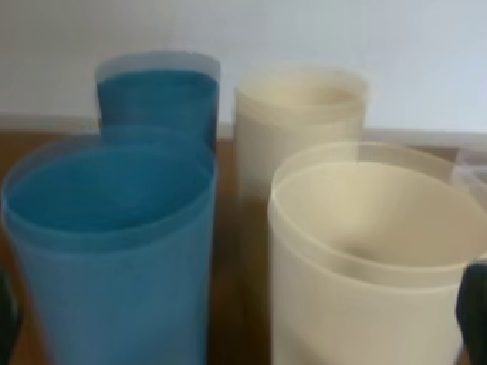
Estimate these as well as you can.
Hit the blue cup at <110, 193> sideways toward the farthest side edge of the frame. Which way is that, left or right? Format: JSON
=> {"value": "right"}
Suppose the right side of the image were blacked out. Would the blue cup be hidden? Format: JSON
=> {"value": "no"}
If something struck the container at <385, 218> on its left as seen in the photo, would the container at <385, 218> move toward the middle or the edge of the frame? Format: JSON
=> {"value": "the edge"}
